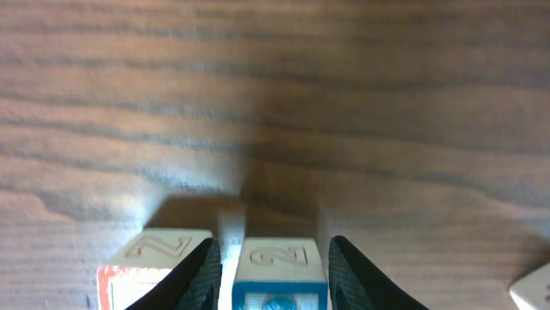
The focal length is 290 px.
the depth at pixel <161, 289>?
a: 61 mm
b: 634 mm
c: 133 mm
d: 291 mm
a

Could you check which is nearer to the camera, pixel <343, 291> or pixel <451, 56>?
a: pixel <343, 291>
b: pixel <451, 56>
a

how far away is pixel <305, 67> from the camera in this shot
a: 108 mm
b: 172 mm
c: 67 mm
a

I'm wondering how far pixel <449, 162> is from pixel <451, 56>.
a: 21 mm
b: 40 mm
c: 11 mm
b

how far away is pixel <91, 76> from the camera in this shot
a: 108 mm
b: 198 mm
a

